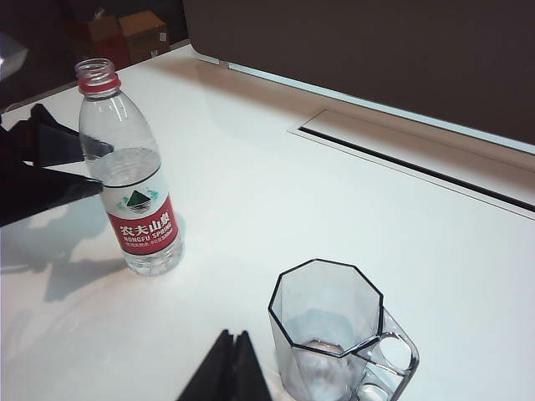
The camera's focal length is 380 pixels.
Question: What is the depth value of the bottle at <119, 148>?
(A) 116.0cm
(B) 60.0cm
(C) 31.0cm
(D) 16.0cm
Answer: C

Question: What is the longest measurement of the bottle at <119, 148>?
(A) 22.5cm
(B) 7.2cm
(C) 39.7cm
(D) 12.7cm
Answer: A

